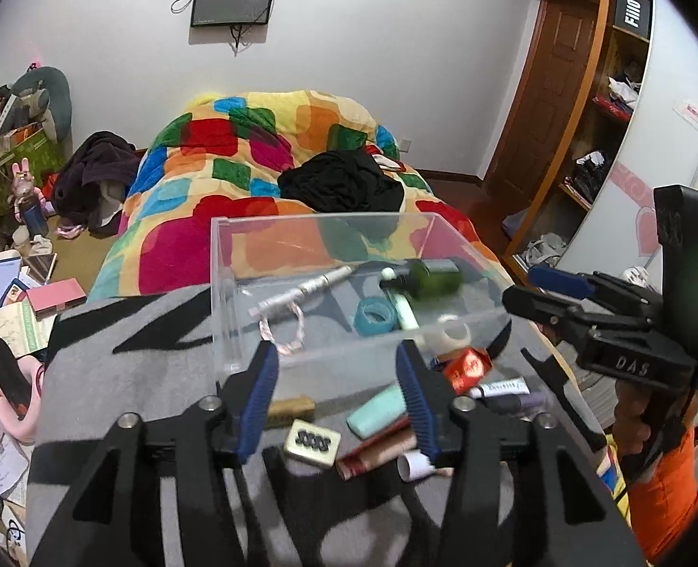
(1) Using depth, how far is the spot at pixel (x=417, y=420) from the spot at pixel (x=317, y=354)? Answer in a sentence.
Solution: The distance is about 8.7 centimetres.
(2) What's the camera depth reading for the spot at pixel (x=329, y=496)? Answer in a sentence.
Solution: It's roughly 15.6 centimetres from the lens.
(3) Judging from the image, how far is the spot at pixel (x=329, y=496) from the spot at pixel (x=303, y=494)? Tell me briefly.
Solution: Straight line: 1.8 centimetres.
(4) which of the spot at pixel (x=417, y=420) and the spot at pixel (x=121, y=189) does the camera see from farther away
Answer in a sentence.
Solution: That's the spot at pixel (x=121, y=189).
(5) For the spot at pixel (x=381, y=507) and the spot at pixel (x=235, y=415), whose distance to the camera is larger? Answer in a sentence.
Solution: The spot at pixel (x=381, y=507) is deeper.
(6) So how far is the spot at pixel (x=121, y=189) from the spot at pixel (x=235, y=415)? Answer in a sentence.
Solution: It's about 88.4 centimetres.
